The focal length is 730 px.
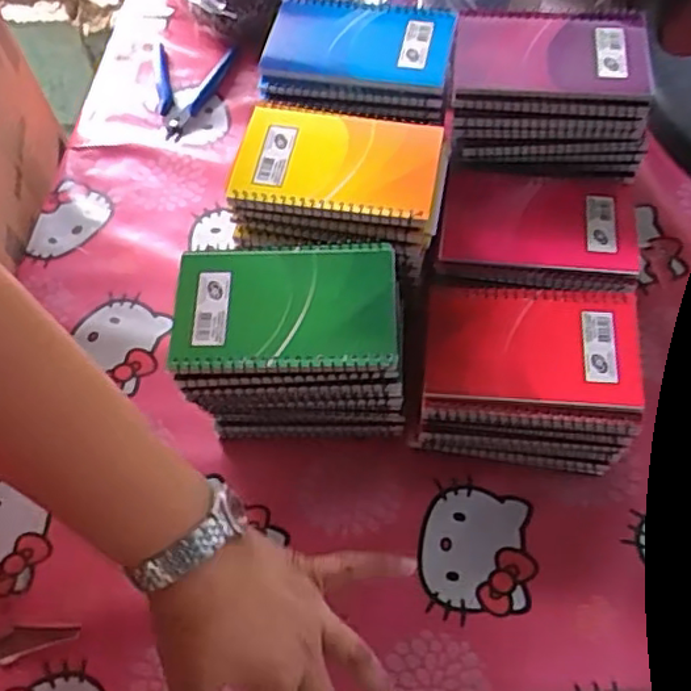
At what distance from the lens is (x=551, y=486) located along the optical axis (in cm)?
48.8

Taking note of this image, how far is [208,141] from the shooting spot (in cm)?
66.3

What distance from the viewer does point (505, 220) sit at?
519mm

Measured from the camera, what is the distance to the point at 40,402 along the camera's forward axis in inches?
13.03

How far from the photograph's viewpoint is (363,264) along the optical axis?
44.3 cm

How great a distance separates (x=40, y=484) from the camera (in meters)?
0.341

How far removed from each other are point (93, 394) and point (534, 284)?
0.296 m

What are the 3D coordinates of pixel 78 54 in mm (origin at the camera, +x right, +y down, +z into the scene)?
(-409, -445, 1120)

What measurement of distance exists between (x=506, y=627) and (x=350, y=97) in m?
0.369

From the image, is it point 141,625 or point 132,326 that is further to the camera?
point 132,326

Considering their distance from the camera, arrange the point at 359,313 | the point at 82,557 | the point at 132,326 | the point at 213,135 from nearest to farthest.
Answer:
the point at 359,313, the point at 82,557, the point at 132,326, the point at 213,135

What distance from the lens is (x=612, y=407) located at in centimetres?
44.0

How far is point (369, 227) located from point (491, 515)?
20.5 centimetres

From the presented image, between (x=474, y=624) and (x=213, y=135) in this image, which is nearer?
(x=474, y=624)

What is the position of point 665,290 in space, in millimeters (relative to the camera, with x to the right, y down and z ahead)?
(241, -41, 551)

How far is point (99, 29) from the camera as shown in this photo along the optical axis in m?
1.078

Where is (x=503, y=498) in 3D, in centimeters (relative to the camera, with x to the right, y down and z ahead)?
(10.5, 10.2, 48.7)

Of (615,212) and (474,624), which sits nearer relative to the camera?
(474,624)

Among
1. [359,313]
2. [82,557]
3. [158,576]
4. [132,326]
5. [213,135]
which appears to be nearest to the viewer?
[158,576]

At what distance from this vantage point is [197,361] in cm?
41.9

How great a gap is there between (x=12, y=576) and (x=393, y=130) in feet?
1.283

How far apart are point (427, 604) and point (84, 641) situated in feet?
0.704

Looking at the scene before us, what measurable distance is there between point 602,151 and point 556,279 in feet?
0.360
